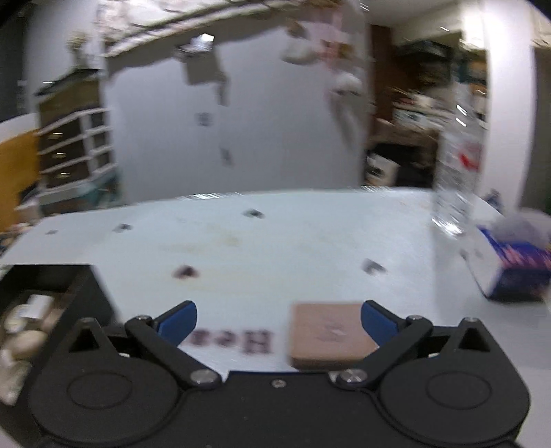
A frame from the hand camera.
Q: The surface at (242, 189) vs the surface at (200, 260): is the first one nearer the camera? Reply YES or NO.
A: NO.
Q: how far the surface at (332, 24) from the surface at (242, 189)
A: Roughly 79.9 centimetres.
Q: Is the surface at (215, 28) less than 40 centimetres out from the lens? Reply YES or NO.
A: NO.
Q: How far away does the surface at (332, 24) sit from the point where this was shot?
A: Roughly 70.9 centimetres.
